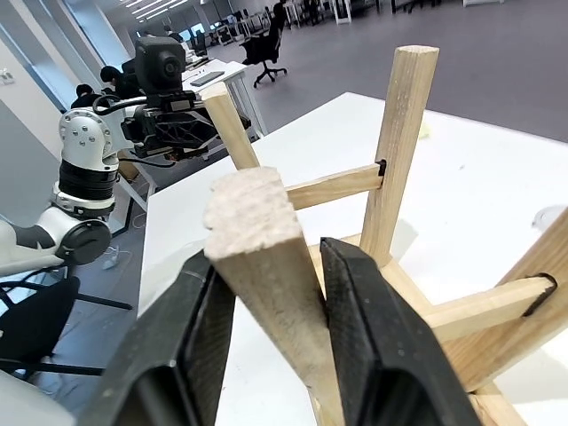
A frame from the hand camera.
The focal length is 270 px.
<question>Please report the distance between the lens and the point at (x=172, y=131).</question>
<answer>~310mm</answer>
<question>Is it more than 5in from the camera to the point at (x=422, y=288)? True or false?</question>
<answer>true</answer>
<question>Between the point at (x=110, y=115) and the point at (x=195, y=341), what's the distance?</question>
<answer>~368mm</answer>
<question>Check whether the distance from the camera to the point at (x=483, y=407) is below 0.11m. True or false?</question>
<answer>false</answer>
